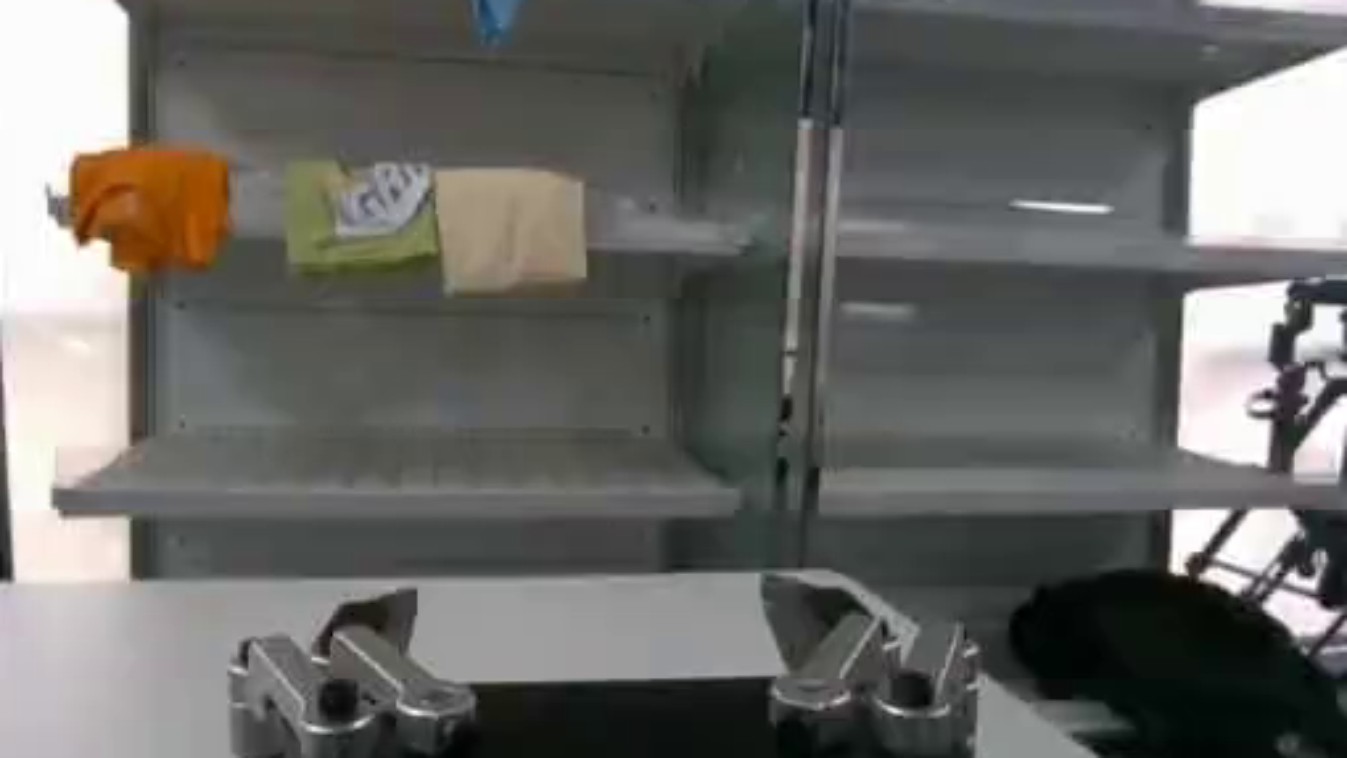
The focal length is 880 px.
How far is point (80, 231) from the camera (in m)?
1.068
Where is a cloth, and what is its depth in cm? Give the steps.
Location: (151, 194)
Edge pixels: (72, 208), (228, 208)
Size in the image = 228 − 72 = 156 px
True size ≈ 18.4 cm
Distance = focal length × true size / size in the image = 880 × 18.4 / 156 = 103.8 cm
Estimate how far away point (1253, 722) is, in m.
1.130
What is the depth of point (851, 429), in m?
1.629
